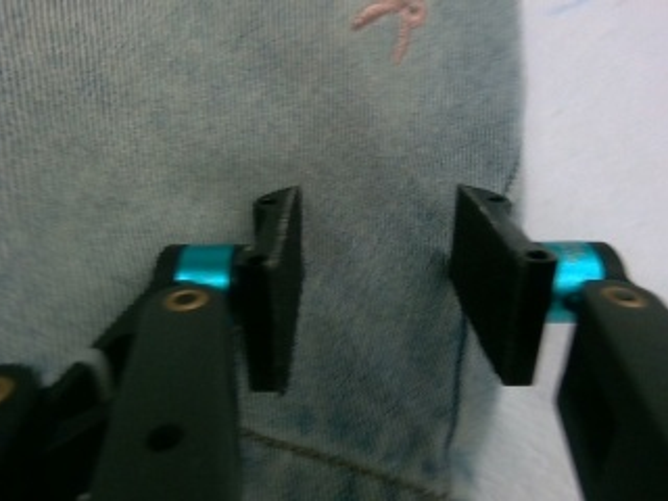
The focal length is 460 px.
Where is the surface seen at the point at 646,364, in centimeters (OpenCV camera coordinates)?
(4.2, 1.5, 5.9)

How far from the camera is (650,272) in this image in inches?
4.66

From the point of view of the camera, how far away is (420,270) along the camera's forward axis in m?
0.110

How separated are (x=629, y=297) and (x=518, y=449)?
2.00 inches

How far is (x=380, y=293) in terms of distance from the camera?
0.353 ft

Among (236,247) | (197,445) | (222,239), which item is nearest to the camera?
(197,445)

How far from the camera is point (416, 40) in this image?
13.6 cm

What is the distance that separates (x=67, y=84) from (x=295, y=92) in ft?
0.197

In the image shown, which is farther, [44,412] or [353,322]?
[353,322]

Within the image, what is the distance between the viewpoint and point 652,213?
124 millimetres

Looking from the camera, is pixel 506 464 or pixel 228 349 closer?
pixel 228 349

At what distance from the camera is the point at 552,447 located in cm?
10.6

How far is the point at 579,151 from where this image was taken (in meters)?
0.131

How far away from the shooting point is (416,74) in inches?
5.34

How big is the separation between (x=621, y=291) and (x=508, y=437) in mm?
50

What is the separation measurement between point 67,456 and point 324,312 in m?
0.059

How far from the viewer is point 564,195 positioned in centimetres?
12.6

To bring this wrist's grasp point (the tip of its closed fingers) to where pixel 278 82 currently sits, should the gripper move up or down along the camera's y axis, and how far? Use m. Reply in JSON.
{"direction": "up", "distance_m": 0.056}

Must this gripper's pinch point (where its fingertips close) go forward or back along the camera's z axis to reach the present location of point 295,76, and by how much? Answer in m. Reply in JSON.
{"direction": "forward", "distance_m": 0.022}

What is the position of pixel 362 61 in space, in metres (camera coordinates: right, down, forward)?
(0.009, -0.057, 0.137)

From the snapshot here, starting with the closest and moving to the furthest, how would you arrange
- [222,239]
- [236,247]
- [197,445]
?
[197,445]
[236,247]
[222,239]

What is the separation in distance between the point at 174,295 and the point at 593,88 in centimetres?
13.6

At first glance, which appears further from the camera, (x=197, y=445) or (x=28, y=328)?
(x=28, y=328)

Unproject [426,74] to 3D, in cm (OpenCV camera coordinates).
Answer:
(2.8, -5.3, 13.5)

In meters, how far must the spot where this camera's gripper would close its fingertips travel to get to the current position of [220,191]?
0.045

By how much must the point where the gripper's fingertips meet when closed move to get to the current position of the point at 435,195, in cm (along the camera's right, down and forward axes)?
(1.6, -2.1, 0.6)

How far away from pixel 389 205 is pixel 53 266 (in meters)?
0.080
